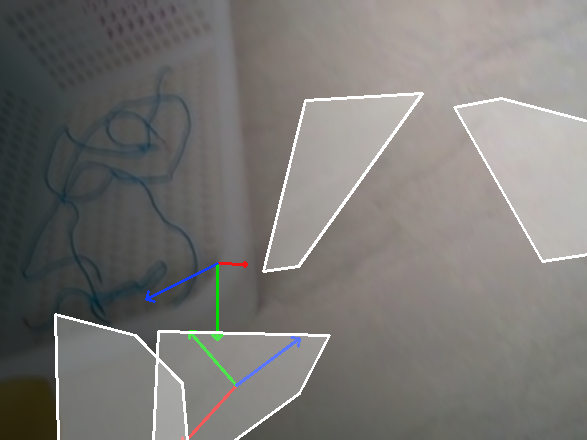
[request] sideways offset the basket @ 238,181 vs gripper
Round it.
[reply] With respect to the gripper tips, the lateral displacement of the basket @ 238,181 is 4 centimeters left.
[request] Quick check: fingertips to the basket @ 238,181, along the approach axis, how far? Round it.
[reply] In the pointing direction, the distance still to close between the jaws and the basket @ 238,181 is 19 centimeters.
